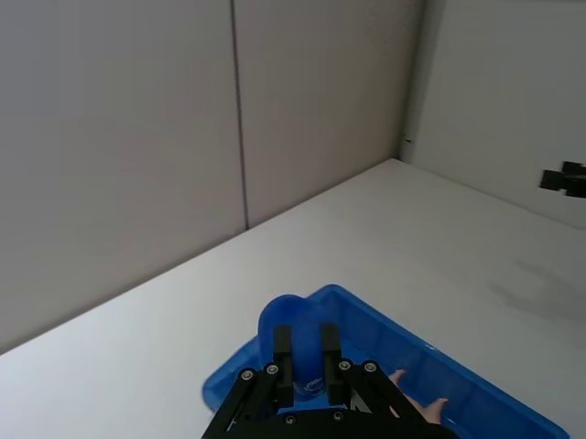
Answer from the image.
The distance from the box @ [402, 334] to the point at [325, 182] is 41 cm.
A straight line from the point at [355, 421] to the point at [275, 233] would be 47 cm long.
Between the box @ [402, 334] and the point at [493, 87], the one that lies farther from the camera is the point at [493, 87].
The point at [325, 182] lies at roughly 71 cm from the camera.
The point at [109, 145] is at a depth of 39 cm.
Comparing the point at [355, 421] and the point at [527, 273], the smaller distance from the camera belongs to the point at [355, 421].
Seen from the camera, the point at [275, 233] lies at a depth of 59 cm.
